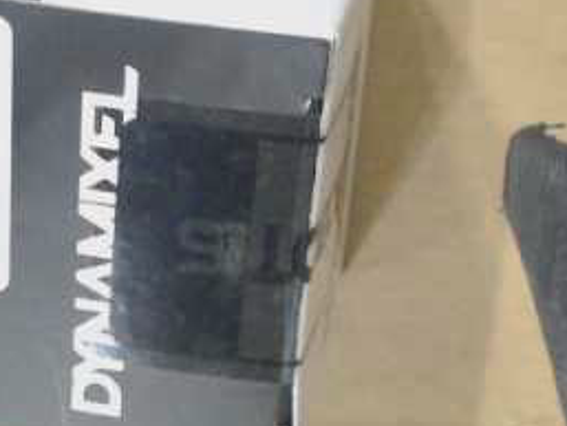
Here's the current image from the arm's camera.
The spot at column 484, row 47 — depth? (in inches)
Its depth is about 8.1 in.
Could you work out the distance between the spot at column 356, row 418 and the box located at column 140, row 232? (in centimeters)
Best guess: 8.7 cm.
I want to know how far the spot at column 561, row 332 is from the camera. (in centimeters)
It's 14.3 cm away.
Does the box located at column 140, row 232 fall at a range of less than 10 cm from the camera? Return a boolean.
False
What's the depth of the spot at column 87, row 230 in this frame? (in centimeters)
It's about 16.1 cm away.
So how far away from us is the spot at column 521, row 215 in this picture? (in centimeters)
Estimated at 15.5 cm.
